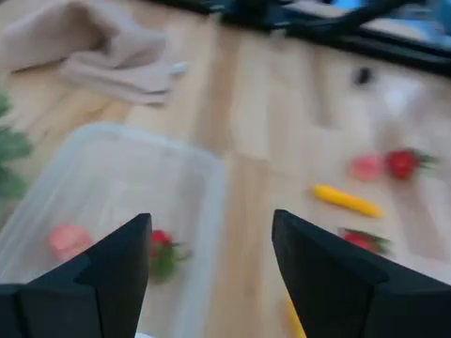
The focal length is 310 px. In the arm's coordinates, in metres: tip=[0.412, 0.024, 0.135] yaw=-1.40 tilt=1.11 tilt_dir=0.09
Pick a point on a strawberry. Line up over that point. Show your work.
Strawberry: at (163, 253)
Spot straight below the gripper: (165, 331)
Gap right in the image: about -0.006 m
Gap up in the image: about 0.042 m
Image right, in the arm's axes = (cos(yaw), sin(yaw)) = (cos(-1.40), sin(-1.40)) = (0.170, -0.985)
Image up, in the arm's axes = (-sin(yaw), cos(yaw)) = (0.985, 0.170)
Move = gap right * image right + gap up * image up = -0.006 * (0.170, -0.985) + 0.042 * (0.985, 0.170) = (0.040, 0.013) m
New position = tip + move = (0.412, 0.024) + (0.040, 0.013) = (0.452, 0.037) m
Length of the move = sqrt(0.040^2 + 0.013^2) = 0.042 m
Lined up to begin with (within 0.02 m)? 0.042 >= 0.02, so no
